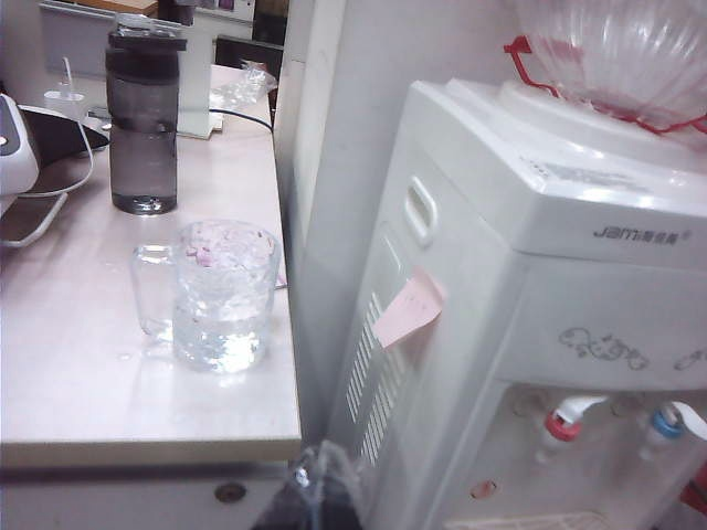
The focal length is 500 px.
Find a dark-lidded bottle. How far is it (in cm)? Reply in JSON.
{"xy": [145, 123], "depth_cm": 53.3}
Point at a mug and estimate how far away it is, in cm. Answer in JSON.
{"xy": [223, 294], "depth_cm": 36.0}
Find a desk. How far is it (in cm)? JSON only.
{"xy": [134, 410], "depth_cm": 34.9}
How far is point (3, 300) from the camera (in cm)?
41.4
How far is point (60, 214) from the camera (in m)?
0.55
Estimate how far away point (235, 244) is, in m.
0.40
